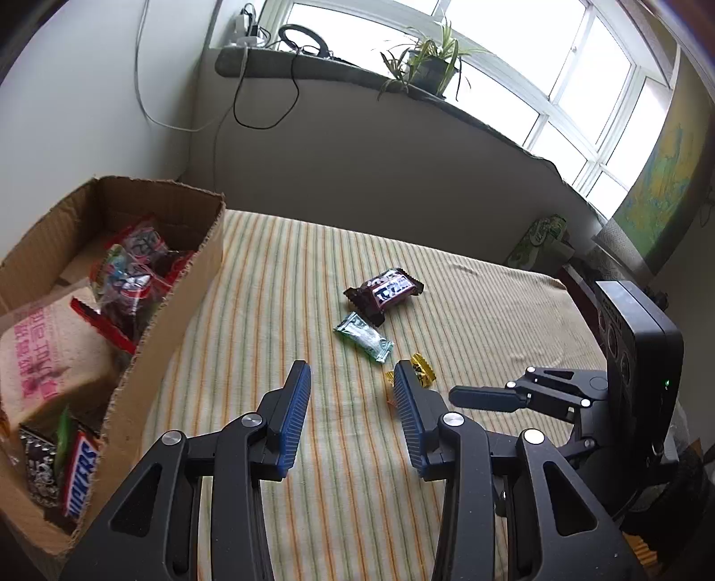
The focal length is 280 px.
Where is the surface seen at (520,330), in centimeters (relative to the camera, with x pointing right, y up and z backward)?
(21.3, -4.1, -30.0)

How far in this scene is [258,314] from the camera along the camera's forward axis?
20.1 cm

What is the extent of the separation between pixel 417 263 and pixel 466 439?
0.27m

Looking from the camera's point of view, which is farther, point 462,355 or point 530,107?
point 530,107

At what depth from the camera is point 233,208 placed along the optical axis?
25.43 inches

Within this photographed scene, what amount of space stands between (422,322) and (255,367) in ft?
0.51

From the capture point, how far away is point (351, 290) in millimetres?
235

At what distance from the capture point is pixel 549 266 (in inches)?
32.15

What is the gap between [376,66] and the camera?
0.95m

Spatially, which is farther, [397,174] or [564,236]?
[564,236]

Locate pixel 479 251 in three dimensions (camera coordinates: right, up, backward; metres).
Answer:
(0.448, 0.161, -0.885)

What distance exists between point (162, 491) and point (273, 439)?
1.47 inches

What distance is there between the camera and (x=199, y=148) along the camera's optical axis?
0.51 meters

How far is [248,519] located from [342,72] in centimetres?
66.5

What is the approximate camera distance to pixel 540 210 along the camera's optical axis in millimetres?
763

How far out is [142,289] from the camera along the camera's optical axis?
119 millimetres

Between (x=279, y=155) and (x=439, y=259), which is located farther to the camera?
(x=279, y=155)
